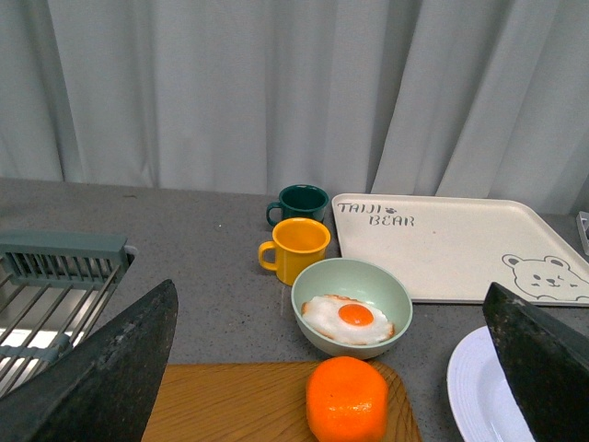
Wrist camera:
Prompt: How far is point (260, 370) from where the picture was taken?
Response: 0.376 meters

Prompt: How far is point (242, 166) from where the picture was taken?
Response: 0.672 meters

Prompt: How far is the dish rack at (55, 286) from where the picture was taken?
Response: 0.561 meters

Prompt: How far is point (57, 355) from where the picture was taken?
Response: 0.431 meters

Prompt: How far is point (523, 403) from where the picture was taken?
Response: 0.084 meters

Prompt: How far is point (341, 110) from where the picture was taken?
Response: 0.609 meters

